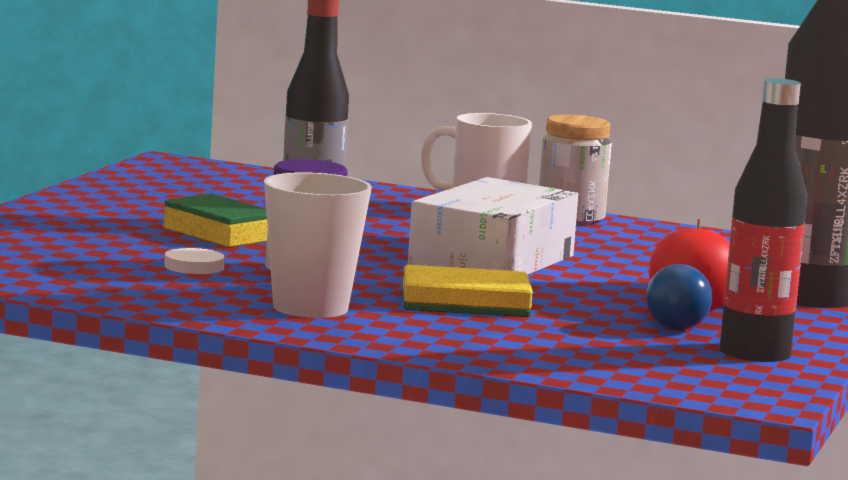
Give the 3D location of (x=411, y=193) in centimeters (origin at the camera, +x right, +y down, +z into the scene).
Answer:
(-1.3, -4.9, 264.2)

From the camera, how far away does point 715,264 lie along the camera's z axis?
217.7 cm

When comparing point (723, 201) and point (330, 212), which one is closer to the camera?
point (330, 212)

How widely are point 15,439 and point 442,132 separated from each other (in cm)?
166.6

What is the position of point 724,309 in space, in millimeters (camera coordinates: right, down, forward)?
(252, 58, 2088)

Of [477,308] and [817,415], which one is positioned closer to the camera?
[817,415]

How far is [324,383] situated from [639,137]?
86.6 cm

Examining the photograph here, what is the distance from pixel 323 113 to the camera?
237.2 centimetres

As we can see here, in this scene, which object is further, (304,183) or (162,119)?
(162,119)

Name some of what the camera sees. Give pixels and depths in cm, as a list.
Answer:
- box (493, 226): 226.4 cm
- sponge (467, 290): 215.6 cm

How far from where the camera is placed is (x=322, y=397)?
9.772 ft

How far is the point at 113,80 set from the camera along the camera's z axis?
5521mm

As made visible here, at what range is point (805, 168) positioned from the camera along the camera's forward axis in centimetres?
224.6

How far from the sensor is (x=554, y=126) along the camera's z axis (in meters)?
2.527

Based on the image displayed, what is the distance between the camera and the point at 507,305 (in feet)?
7.085

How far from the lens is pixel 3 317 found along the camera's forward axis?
82.86 inches

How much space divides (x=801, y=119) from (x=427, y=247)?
14.18 inches

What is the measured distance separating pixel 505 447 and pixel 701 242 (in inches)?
30.72
